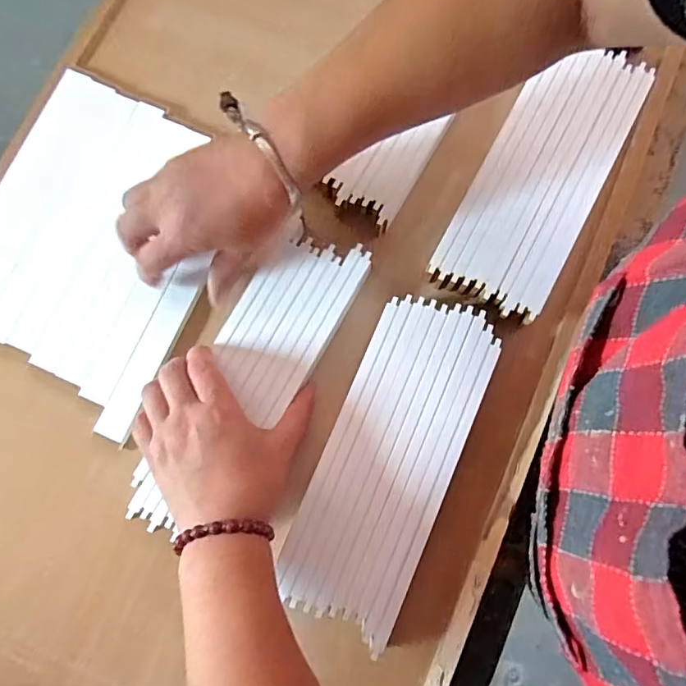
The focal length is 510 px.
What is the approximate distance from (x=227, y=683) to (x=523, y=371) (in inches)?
11.76

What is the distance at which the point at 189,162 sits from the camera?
1.129 ft

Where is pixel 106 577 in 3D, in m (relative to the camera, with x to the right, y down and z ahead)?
(-0.186, 0.184, 0.392)

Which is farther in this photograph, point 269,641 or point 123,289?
point 123,289

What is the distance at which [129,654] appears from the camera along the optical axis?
0.370 meters

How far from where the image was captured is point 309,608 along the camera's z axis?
13.81 inches

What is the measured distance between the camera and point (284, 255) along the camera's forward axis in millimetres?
403

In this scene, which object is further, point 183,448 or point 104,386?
point 104,386

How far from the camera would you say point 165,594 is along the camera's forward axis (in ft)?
1.285

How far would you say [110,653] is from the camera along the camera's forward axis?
0.370m

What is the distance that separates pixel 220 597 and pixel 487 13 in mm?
351

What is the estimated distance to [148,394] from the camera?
0.351 m

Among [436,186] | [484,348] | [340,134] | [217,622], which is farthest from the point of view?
[436,186]

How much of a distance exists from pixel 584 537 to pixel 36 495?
40.6 cm

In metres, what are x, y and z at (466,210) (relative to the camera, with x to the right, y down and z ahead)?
(0.100, -0.106, 0.413)

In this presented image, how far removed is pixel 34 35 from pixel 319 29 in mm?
1493

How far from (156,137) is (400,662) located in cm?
46.0

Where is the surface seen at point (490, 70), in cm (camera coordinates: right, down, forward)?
(8.6, -15.9, 30.2)

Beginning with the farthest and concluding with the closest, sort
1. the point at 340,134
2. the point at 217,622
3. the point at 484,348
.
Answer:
the point at 484,348, the point at 340,134, the point at 217,622

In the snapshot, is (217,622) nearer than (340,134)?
Yes

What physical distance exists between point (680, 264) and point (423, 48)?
0.602 feet

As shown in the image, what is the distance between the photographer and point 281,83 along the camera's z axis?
1.535 feet

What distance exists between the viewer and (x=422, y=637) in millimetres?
367
